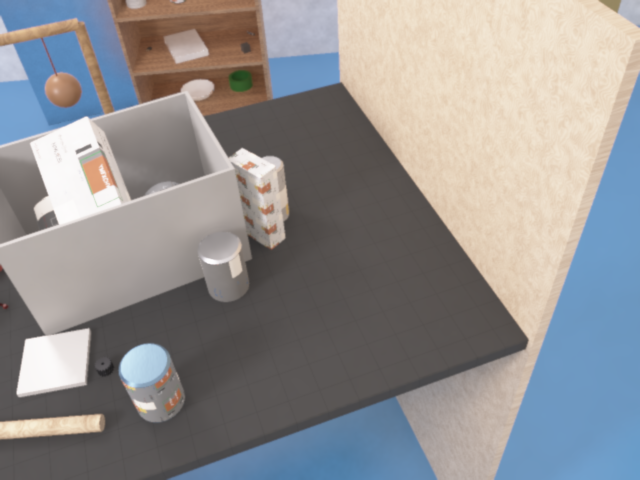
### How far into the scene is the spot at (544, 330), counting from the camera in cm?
That's 100.6cm.

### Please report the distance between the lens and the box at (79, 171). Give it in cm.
It's 102.9cm away.

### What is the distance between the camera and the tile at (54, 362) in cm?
The camera is 103.7cm from the tile at (54, 362).

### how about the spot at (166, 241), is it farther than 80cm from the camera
Yes.

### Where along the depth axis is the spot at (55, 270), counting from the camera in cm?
About 100.2cm.

